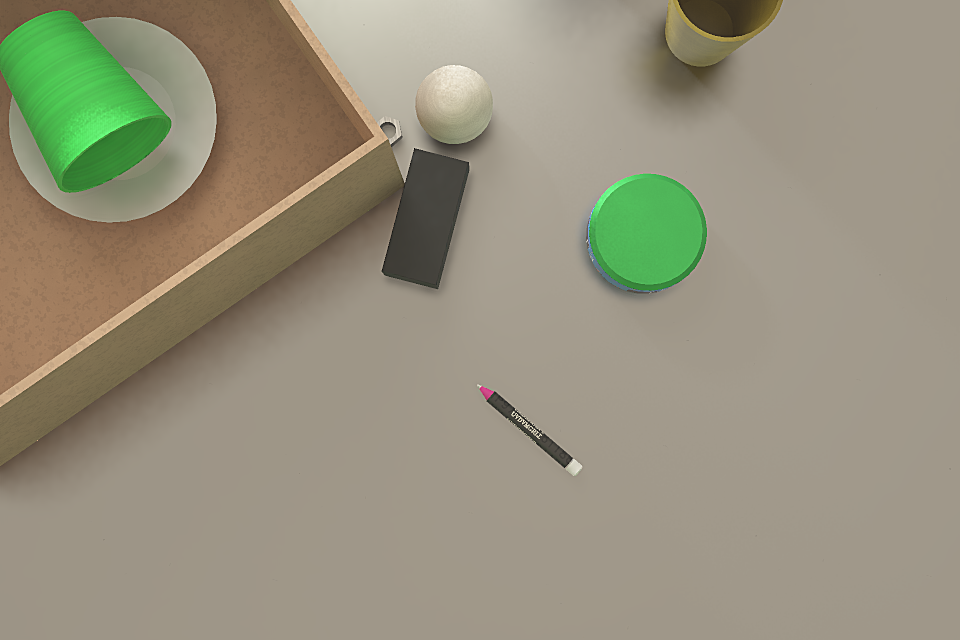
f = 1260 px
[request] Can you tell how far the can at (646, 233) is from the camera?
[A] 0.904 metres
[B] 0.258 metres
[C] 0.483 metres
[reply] [A]
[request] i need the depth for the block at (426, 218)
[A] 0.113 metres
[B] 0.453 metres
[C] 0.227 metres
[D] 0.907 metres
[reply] [D]
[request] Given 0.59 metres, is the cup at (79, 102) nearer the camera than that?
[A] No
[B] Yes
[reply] [A]
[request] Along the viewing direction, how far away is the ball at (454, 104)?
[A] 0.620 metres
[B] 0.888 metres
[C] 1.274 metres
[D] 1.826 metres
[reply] [B]
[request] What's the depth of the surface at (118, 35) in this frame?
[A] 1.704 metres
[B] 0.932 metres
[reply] [B]
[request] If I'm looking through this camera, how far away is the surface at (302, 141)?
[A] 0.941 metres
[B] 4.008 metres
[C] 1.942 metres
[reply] [A]
